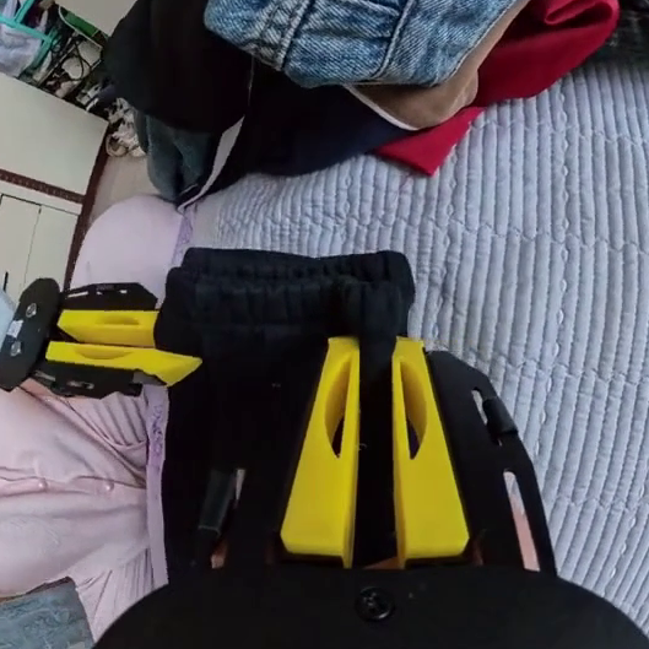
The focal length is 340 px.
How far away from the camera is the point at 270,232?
251 millimetres

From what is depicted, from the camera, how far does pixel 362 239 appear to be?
21.2 cm

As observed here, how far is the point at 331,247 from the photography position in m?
0.223

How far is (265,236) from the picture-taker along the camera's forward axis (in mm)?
255

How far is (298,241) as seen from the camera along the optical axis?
0.236m
